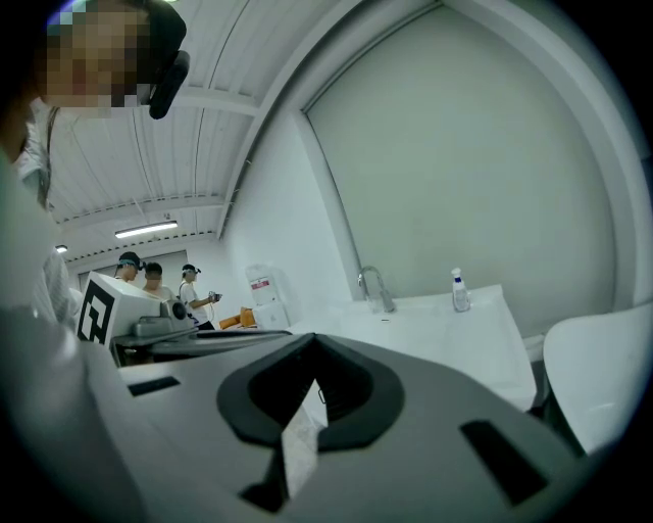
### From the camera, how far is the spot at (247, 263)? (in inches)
92.2 in.

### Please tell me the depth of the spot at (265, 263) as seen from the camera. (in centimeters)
180.9 cm.

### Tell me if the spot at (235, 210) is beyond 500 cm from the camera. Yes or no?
No.

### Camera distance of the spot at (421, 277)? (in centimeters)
76.0 cm.

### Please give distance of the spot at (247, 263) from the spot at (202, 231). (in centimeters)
232.6 cm.

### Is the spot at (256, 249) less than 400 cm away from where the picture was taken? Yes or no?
Yes.

